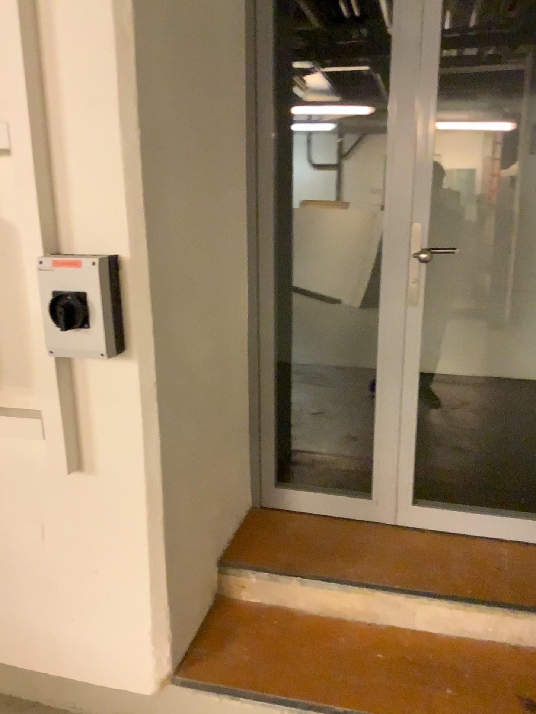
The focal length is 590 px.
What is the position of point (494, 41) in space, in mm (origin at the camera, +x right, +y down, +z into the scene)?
(1423, -1926, 3707)

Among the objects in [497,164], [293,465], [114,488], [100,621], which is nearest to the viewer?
[114,488]

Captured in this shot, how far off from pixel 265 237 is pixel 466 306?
7.80ft

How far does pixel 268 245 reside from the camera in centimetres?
225

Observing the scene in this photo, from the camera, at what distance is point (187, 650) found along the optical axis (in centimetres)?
183

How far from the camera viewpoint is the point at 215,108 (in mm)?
1811

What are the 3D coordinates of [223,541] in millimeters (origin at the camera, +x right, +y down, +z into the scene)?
(-159, 700, 2158)

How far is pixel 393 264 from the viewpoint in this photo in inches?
79.4

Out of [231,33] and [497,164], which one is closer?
[231,33]

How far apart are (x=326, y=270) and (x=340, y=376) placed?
0.78 meters

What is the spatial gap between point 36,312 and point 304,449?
1.83m

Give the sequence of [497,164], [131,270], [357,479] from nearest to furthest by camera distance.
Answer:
1. [131,270]
2. [357,479]
3. [497,164]

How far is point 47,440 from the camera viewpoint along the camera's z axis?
5.25 feet

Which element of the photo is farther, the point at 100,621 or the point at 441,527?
the point at 441,527

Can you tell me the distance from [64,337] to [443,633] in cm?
149

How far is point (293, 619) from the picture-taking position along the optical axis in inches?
76.9

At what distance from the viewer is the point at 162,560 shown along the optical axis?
64.5 inches

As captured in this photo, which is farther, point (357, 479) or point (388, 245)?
point (357, 479)

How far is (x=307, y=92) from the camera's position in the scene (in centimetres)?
403

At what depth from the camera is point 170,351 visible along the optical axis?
1.60 metres

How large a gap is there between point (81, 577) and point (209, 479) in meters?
0.49

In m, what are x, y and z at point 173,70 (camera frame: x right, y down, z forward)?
(-0.24, -0.71, 1.50)

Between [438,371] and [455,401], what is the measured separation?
1.75ft
